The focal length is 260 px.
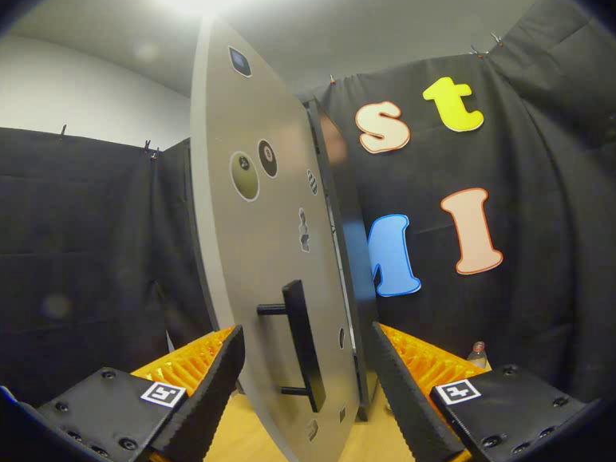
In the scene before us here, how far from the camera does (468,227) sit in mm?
669

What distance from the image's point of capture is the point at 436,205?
2.335 feet

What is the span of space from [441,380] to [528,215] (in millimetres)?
802

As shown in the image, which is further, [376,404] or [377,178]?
[377,178]

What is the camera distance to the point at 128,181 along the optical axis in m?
1.138

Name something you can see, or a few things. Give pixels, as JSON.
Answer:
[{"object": "small bottle", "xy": [478, 353]}, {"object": "grey shoe cabinet door", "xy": [265, 246]}]

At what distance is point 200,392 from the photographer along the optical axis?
7.5 centimetres

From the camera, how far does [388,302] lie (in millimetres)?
753

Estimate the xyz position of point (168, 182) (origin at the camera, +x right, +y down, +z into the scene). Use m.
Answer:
(-0.725, -0.286, 1.204)

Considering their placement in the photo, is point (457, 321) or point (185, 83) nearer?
point (457, 321)

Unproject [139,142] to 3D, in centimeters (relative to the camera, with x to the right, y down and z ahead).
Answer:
(-127.9, -75.6, 157.0)

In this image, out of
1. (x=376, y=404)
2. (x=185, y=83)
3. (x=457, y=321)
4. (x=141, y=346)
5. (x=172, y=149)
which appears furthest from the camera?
(x=185, y=83)

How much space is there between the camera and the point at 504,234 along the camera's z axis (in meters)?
0.618

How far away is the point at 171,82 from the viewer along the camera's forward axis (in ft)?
5.961

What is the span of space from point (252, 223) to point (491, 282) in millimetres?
748

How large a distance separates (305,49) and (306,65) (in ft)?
0.689

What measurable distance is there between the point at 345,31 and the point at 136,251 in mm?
2154

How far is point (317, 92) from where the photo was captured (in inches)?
36.18
